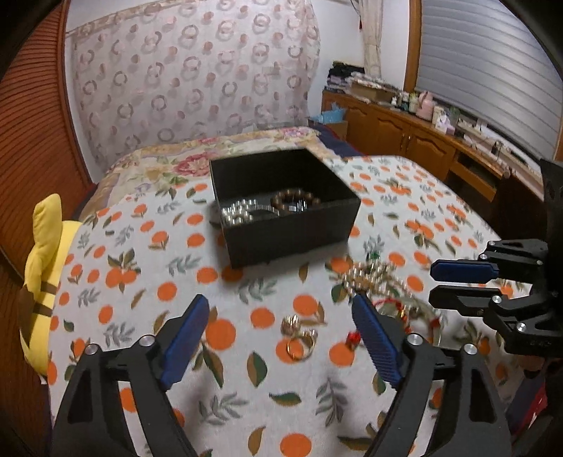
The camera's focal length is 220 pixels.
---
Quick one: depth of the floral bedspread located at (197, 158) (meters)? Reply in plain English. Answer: Relative to the camera, the floral bedspread located at (197, 158) sits at a depth of 1.031 meters.
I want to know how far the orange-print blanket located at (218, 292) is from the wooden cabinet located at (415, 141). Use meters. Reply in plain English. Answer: The straight-line distance between the orange-print blanket located at (218, 292) and the wooden cabinet located at (415, 141) is 1.561 meters.
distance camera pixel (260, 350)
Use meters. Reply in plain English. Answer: In camera coordinates, pixel (260, 350) has a depth of 0.147 meters.
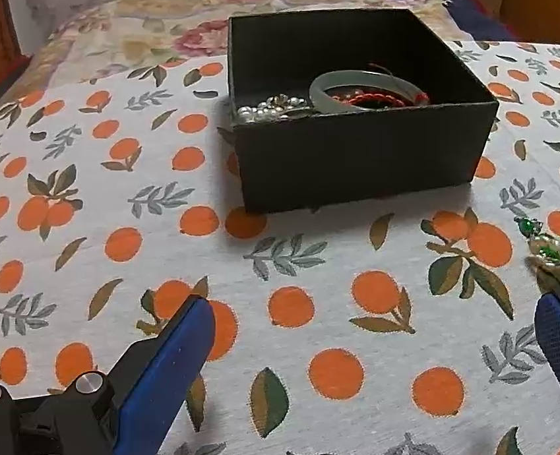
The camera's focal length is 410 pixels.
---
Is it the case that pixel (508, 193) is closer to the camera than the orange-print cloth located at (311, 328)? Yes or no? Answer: No.
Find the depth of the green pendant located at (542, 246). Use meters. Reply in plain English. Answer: The green pendant located at (542, 246) sits 0.176 meters from the camera.
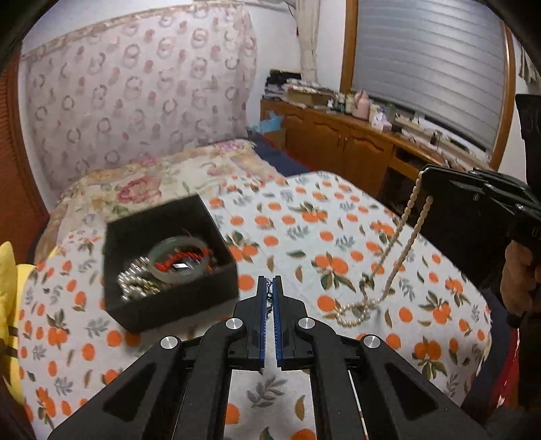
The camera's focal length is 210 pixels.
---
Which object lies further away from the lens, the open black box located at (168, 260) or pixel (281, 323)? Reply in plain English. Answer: In terms of distance to the camera, between the open black box located at (168, 260) and pixel (281, 323) the larger belongs to the open black box located at (168, 260).
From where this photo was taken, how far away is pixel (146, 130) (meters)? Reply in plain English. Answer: The camera sees pixel (146, 130) at a depth of 1.558 meters.
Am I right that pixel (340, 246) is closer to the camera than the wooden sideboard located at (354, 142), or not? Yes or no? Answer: Yes.
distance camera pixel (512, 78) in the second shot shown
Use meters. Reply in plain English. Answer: The estimated depth of pixel (512, 78) in the second shot shown from the camera is 0.292 meters.
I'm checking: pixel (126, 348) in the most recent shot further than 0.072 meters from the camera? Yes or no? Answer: Yes.
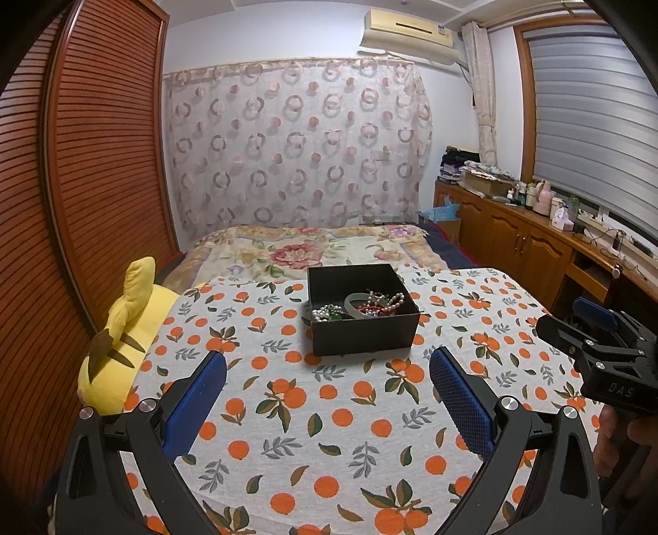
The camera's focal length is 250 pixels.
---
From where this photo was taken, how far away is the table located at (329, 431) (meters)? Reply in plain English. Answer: The camera sees the table located at (329, 431) at a depth of 0.212 meters.
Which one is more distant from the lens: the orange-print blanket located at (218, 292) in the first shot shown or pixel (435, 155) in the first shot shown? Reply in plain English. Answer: Of the orange-print blanket located at (218, 292) in the first shot shown and pixel (435, 155) in the first shot shown, the one sitting further away is pixel (435, 155) in the first shot shown.
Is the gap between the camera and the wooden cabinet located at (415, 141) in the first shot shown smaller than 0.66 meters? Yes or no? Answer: No.
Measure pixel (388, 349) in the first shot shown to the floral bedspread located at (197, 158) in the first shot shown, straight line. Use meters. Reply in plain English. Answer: The straight-line distance between pixel (388, 349) in the first shot shown and the floral bedspread located at (197, 158) in the first shot shown is 1.175 meters.
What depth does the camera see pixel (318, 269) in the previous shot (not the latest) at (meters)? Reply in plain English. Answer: Seen from the camera, pixel (318, 269) in the previous shot (not the latest) lies at a depth of 0.246 meters.
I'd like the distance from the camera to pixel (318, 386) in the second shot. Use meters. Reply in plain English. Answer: The scene depth at pixel (318, 386) in the second shot is 0.149 meters.
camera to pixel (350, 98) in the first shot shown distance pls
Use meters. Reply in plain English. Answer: Pixel (350, 98) in the first shot shown lies at roughly 1.583 meters from the camera.
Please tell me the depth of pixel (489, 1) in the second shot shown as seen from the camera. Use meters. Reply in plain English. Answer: Pixel (489, 1) in the second shot shown has a depth from the camera of 1.509 meters.
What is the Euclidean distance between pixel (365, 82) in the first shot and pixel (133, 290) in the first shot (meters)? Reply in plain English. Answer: A straight line from pixel (365, 82) in the first shot to pixel (133, 290) in the first shot would be 1.938 meters long.
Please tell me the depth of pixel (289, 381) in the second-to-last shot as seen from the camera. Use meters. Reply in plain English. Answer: Pixel (289, 381) in the second-to-last shot has a depth from the camera of 0.142 meters.
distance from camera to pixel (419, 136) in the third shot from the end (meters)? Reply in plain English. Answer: Pixel (419, 136) in the third shot from the end has a depth from the camera of 0.178 meters.
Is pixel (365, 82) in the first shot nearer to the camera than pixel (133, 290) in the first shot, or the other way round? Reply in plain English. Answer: In the comparison between pixel (133, 290) in the first shot and pixel (365, 82) in the first shot, the closer to the camera is pixel (133, 290) in the first shot.
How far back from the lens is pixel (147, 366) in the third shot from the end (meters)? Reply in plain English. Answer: The scene depth at pixel (147, 366) in the third shot from the end is 0.087 meters.
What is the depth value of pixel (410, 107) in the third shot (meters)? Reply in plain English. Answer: The camera sees pixel (410, 107) in the third shot at a depth of 1.225 meters.
